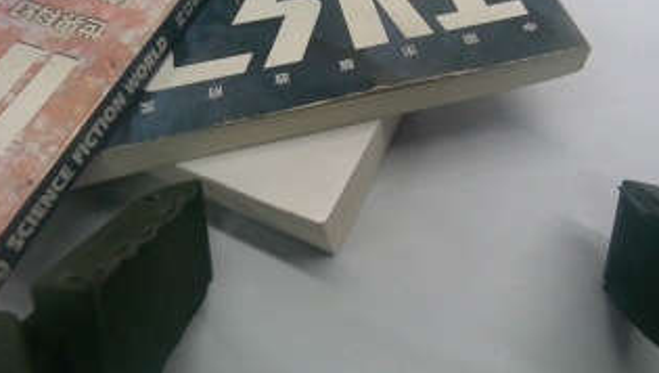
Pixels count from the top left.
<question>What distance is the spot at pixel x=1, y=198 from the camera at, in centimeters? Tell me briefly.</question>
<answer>Depth: 7.6 cm.</answer>
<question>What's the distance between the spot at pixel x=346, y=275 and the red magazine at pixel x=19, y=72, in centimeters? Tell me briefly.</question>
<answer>Somewhere around 7.3 cm.</answer>
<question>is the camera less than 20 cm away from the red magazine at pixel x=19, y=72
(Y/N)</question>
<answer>Y</answer>
